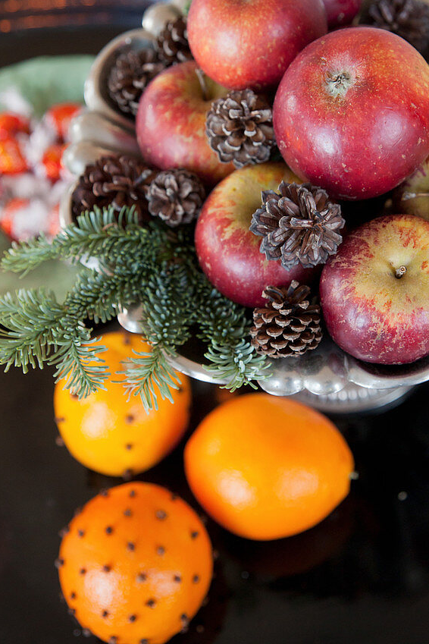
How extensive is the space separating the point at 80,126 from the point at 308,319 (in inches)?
10.5

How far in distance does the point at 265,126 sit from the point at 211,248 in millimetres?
88

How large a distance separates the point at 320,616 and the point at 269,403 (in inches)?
6.3

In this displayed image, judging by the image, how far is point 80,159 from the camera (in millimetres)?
508

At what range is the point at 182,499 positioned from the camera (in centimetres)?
51

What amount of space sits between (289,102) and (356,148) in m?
0.05

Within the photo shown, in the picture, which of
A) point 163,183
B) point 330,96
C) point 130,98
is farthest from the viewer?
point 130,98

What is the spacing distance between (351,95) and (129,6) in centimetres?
58

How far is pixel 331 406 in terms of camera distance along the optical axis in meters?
0.58

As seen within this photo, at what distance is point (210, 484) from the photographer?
49 centimetres

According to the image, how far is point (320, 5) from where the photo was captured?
43 cm

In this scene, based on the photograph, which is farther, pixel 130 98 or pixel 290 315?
pixel 130 98

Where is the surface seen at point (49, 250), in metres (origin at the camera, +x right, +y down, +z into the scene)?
(-0.11, -0.05, 0.44)

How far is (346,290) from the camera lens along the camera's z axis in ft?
1.25

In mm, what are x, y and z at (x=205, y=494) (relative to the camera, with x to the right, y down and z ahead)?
(-7, 132, 502)

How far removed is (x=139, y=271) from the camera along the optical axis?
0.45m

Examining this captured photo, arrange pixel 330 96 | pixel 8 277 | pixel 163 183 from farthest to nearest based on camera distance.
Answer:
1. pixel 8 277
2. pixel 163 183
3. pixel 330 96

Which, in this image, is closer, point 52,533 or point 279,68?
point 279,68

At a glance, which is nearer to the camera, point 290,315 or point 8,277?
point 290,315

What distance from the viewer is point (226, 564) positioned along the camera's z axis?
52cm

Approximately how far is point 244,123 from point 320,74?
0.06 meters

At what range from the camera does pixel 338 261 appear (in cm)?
39

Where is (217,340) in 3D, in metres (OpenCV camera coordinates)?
(0.00, 0.01, 0.41)
